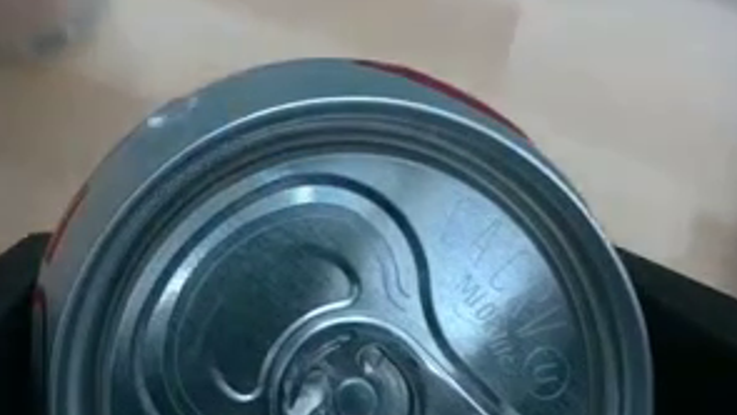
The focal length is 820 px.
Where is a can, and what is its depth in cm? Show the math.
Position in the image: (343, 333)
Edge pixels: (43, 328), (643, 328)
Span in pixels = 643 − 43 = 600 px
Actual span ≈ 5.9 cm
Distance = focal length × actual span ÷ span in pixels = 820 × 5.9 ÷ 600 = 8.1 cm
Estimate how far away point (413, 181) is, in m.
0.078
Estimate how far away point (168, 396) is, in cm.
7.5
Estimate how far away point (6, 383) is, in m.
0.080
